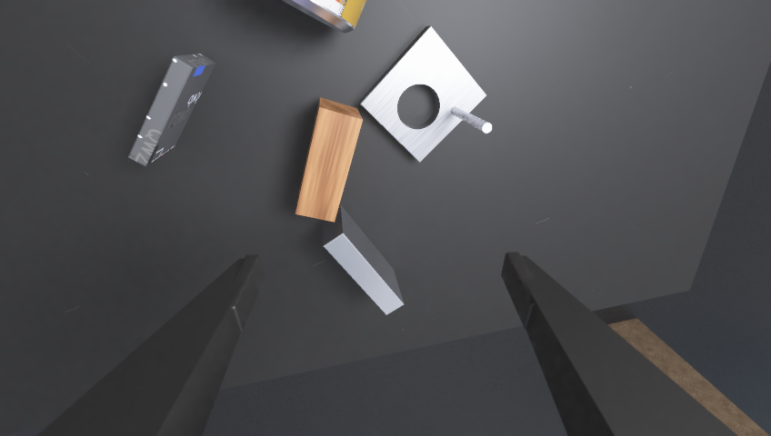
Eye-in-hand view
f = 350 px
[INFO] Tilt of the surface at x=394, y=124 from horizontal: 0 deg
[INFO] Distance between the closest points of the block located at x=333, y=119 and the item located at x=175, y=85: 7 centimetres
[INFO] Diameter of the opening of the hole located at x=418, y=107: 3 centimetres
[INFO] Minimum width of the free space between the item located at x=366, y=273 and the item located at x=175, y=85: 12 centimetres
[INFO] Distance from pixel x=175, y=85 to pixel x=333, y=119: 9 centimetres
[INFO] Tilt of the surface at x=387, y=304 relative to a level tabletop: 0 deg
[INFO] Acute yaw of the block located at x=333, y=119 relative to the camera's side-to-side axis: 73 deg
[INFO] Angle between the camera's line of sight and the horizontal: 62 deg
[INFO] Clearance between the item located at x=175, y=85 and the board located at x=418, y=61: 10 centimetres
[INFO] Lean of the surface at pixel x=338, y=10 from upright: 48 deg
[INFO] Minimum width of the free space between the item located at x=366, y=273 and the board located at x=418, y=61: 7 centimetres
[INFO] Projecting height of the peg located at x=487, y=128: 6 centimetres
